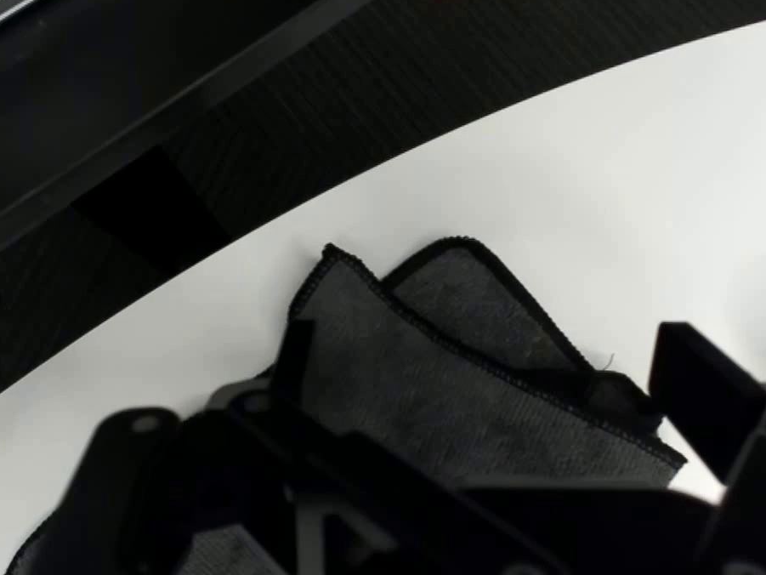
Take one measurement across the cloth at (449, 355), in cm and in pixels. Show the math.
Real size ≈ 15.2 cm
Endpoints: (301, 286), (680, 465)
Size in pixels = √((680 − 301)² + (465 − 286)²) = 419 px
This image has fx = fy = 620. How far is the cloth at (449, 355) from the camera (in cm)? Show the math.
Depth = focal length × real size ÷ size in pixels = 620 × 15.2 ÷ 419 = 22.5 cm
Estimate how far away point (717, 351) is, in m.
0.137
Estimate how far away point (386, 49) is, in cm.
113.9
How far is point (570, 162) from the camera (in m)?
0.284
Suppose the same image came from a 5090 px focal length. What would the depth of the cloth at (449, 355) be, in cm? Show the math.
Depth = focal length × real size ÷ size in pixels = 5090 × 15.2 ÷ 419 = 184.6 cm
